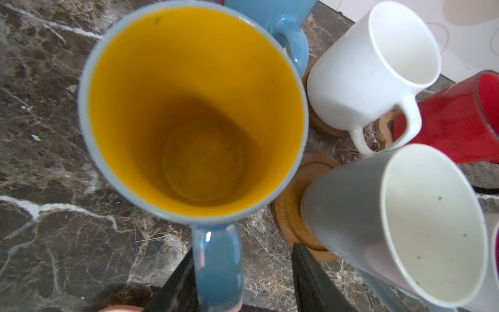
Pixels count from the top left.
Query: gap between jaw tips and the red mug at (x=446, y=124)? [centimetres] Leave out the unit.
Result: 25
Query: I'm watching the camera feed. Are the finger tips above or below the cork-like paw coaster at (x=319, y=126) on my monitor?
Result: below
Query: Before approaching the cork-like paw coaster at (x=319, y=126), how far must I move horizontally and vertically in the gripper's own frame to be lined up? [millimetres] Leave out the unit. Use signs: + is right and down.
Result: [92, -22]
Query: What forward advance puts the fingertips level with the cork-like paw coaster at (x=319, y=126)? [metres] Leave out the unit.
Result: 0.15
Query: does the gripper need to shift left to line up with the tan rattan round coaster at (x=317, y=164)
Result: no
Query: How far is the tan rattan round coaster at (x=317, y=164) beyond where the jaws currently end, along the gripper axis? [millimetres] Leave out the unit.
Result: 116
